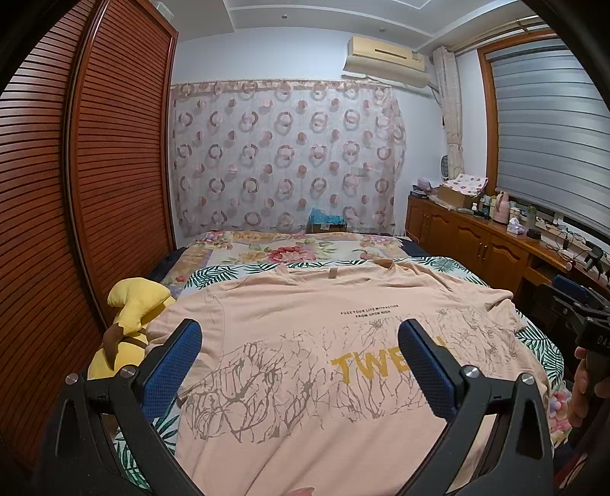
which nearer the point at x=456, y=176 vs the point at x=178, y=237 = point at x=456, y=176
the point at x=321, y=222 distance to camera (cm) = 210
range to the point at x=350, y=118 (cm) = 188
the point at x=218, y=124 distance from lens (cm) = 181
